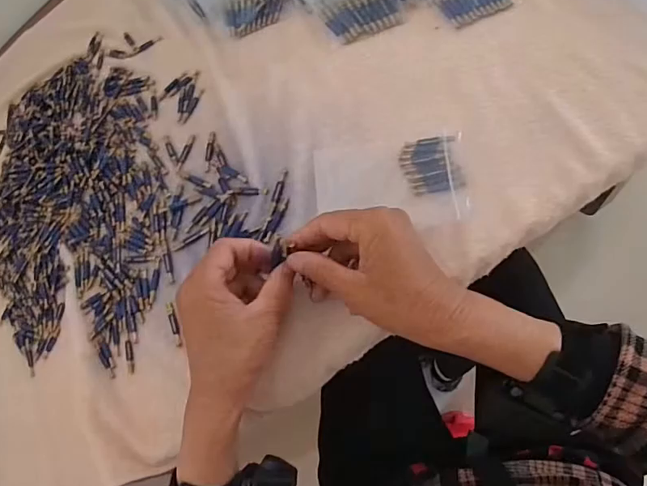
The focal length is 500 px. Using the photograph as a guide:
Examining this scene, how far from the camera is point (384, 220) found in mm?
318

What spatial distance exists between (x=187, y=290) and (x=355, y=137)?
184mm

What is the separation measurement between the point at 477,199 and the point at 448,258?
5.0 centimetres

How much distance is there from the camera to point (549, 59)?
0.374 meters

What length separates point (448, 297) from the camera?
0.307 m

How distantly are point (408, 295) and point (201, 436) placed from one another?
165 millimetres

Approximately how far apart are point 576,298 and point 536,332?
1.095 metres

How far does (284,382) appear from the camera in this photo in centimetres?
37.7

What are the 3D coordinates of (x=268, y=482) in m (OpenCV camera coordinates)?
(-0.041, 0.165, 0.317)

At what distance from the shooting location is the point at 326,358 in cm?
37.5

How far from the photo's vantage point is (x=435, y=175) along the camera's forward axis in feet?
1.228

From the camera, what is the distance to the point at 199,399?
1.029 ft

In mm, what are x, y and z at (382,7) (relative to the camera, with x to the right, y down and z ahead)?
(50, -218, 420)

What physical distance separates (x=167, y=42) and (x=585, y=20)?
1.403 feet

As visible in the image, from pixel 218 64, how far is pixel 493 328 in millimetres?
361

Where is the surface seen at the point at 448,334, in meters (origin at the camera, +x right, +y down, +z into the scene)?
(0.076, 0.055, 0.294)

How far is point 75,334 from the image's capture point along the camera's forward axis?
443 millimetres

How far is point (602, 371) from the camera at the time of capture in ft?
0.900
